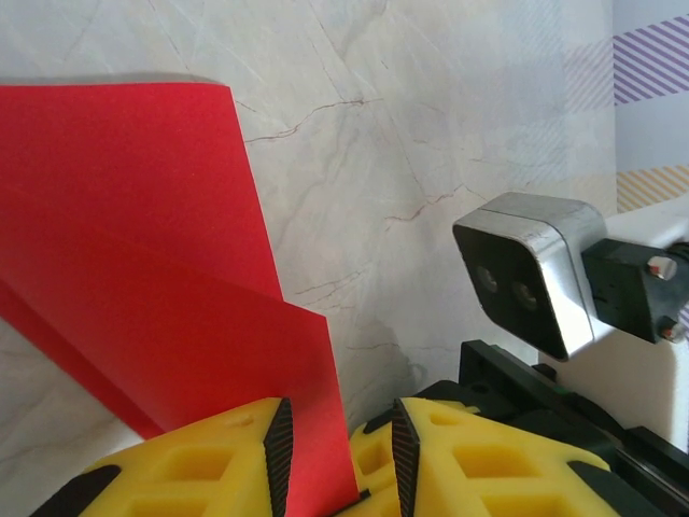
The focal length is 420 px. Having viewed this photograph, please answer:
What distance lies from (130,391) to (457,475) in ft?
0.232

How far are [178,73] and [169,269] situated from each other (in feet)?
0.162

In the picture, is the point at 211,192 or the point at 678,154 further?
the point at 678,154

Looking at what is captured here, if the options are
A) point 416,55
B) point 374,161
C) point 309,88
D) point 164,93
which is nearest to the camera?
point 164,93

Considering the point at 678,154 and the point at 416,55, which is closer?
the point at 416,55

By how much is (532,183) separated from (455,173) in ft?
0.367

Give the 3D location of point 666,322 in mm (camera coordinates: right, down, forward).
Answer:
(80, 15, 102)

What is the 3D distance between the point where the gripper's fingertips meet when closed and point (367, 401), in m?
0.071

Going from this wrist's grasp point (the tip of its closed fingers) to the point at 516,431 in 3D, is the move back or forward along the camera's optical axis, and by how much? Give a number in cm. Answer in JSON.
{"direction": "back", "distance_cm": 2.0}

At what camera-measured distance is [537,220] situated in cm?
11.3

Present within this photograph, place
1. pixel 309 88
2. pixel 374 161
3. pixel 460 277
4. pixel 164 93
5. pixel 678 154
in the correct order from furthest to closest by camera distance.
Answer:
1. pixel 678 154
2. pixel 460 277
3. pixel 374 161
4. pixel 309 88
5. pixel 164 93

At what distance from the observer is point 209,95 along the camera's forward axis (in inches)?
4.08

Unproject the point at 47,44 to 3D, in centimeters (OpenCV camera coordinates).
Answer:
(-5.8, -4.3, 8.4)

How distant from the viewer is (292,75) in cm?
13.1

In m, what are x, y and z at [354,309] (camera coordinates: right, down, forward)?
(0.006, 0.018, 0.154)

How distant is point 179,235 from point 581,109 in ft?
1.355

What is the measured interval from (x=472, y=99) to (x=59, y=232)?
204mm

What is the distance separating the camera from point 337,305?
148 millimetres

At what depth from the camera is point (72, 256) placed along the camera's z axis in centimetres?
8.3

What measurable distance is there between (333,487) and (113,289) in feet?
0.270

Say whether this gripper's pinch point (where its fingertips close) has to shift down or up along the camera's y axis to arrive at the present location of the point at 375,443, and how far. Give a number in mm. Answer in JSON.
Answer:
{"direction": "down", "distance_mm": 26}

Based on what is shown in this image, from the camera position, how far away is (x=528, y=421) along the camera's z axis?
12.5cm

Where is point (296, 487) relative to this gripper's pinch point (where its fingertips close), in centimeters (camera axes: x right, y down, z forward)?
(-1.2, 2.7, 2.3)

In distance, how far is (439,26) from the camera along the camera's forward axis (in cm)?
19.7

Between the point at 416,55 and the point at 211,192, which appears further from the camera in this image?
the point at 416,55

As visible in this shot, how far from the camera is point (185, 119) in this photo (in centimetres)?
9.9

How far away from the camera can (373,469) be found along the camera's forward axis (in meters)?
0.139
